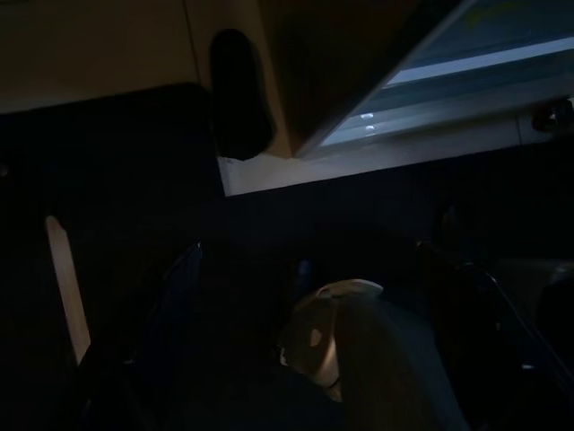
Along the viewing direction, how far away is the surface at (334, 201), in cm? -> Approximately 67.1 cm.
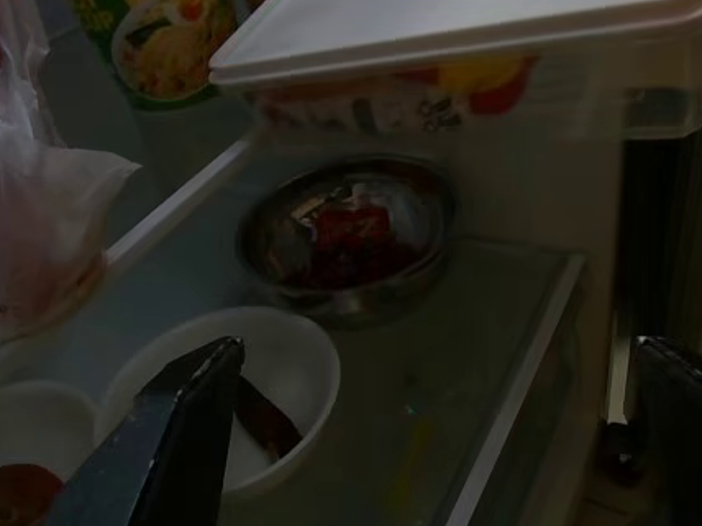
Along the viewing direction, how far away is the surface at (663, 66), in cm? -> Approximately 21.5 cm.
